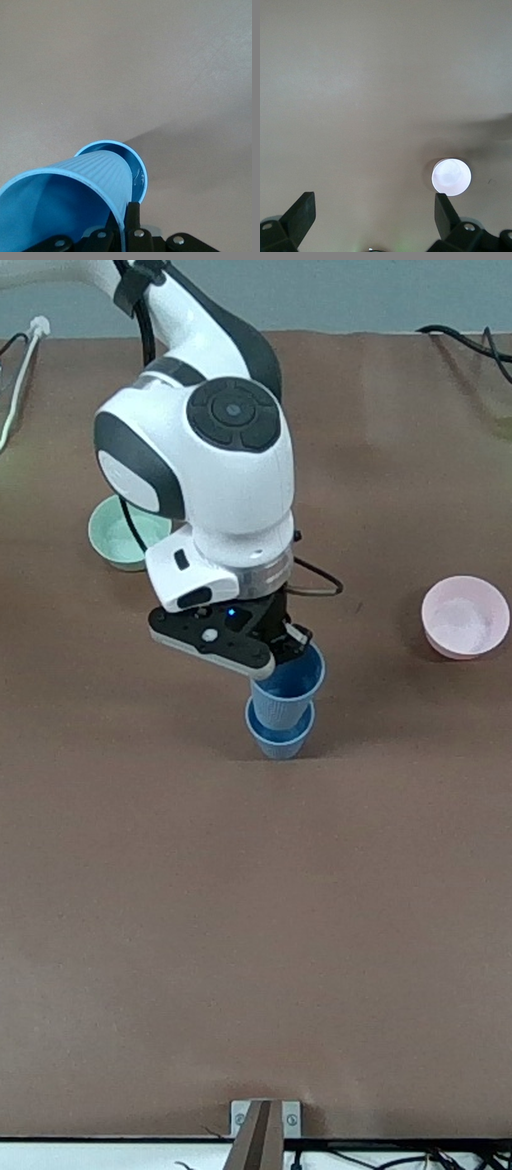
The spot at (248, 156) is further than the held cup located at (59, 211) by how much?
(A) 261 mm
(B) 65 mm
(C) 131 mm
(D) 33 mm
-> (C) 131 mm
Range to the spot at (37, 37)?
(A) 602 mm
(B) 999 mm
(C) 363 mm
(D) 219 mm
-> (C) 363 mm
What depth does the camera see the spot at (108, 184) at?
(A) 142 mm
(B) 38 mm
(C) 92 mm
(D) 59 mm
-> (A) 142 mm
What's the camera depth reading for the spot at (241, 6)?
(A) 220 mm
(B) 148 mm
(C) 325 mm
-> (C) 325 mm
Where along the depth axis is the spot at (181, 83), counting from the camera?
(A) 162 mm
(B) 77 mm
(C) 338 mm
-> (C) 338 mm
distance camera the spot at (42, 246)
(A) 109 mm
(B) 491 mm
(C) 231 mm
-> (A) 109 mm
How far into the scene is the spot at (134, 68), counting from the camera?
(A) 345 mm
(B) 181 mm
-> (A) 345 mm
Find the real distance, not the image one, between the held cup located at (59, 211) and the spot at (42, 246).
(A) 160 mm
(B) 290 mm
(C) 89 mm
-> (C) 89 mm
